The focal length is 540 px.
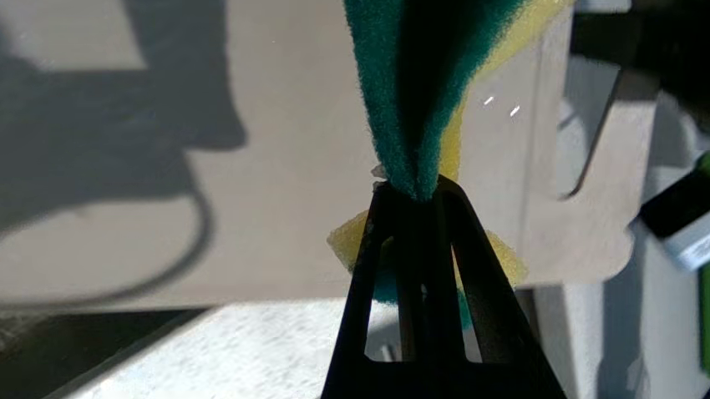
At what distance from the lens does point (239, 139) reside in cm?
26.4

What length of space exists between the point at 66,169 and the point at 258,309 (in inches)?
5.29

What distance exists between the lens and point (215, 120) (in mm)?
261

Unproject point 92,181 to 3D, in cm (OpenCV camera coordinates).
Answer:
(-12.0, -0.8, 25.1)

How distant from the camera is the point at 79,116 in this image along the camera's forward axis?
0.24 m

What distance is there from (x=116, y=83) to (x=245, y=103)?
5.7 cm

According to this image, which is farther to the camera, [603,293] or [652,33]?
[603,293]

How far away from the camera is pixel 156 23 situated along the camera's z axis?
24.7 centimetres

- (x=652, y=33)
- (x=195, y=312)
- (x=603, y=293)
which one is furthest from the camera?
(x=603, y=293)

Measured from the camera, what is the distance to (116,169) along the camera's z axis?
253 mm

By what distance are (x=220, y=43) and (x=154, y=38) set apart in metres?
0.03

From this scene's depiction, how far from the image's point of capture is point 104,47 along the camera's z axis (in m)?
0.24

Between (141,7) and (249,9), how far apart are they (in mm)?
47

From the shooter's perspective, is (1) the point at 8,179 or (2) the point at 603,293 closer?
(1) the point at 8,179

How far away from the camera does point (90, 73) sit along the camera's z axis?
9.51 inches

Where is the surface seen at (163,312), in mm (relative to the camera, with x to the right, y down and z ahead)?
(-107, 63, 305)

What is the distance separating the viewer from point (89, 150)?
248 millimetres

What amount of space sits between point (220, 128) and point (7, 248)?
4.25 inches

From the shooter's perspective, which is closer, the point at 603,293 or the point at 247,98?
the point at 247,98

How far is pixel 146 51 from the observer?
0.25 m

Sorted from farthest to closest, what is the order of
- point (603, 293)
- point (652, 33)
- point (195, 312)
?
point (603, 293)
point (195, 312)
point (652, 33)

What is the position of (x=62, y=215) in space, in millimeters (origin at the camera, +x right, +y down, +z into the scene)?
(-133, 8, 249)
